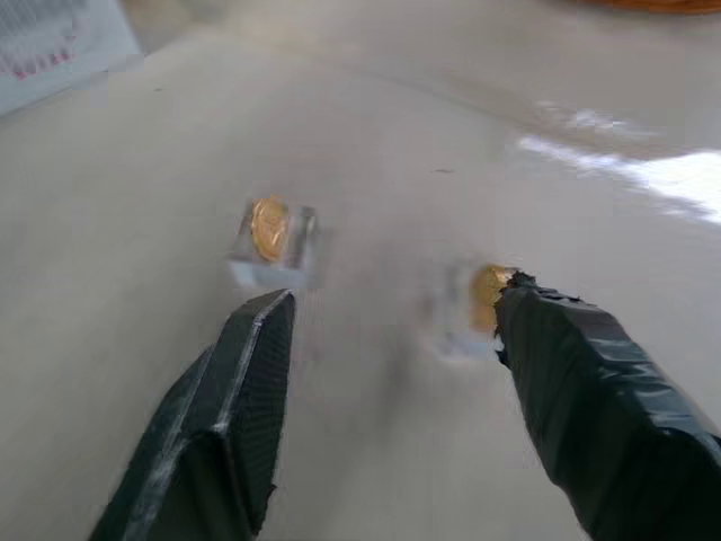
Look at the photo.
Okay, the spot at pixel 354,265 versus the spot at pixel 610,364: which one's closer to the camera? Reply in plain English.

The spot at pixel 610,364 is closest.

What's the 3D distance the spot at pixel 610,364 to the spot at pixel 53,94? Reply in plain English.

roughly 296 millimetres

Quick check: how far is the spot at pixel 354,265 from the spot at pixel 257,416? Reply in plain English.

That's roughly 111 millimetres.

